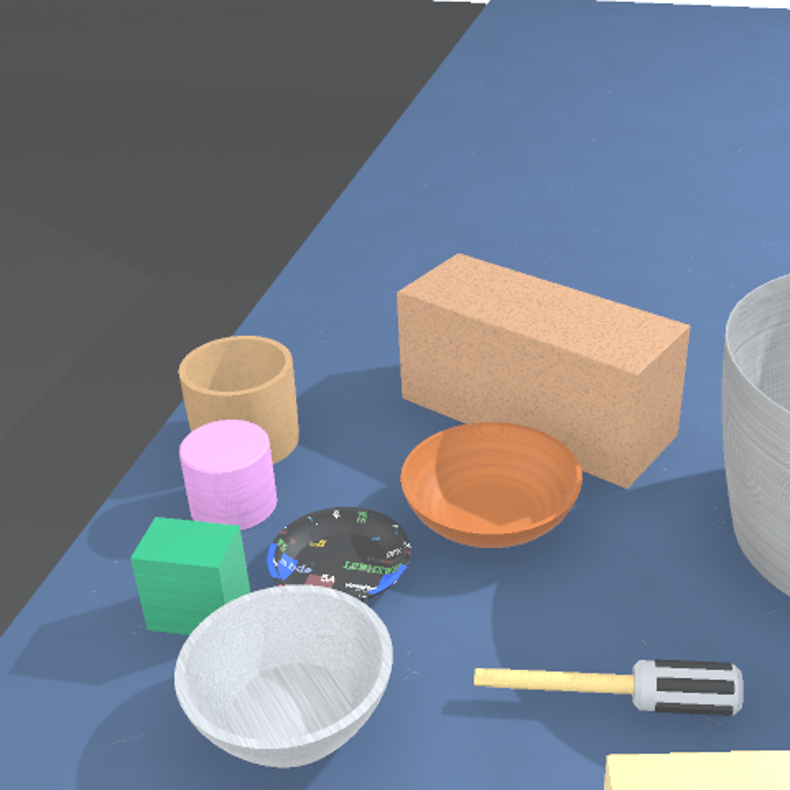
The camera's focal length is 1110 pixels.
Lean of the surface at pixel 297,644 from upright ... 32°
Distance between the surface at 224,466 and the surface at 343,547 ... 8.5 centimetres
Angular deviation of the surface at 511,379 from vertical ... 0°
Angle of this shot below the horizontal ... 34°
